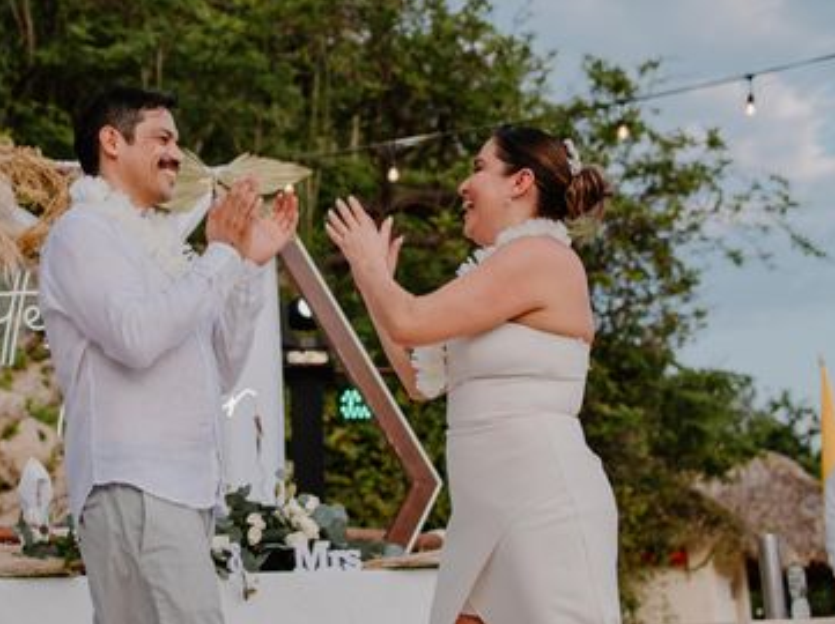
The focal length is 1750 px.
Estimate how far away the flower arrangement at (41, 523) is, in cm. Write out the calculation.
Endpoints: (40, 461), (67, 570)
True span ≈ 31.4 cm
Apparent span = √((67 − 40)² + (570 − 461)²) = 112 px
Distance = focal length × true span / apparent span = 1750 × 31.4 / 112 = 490.6 cm
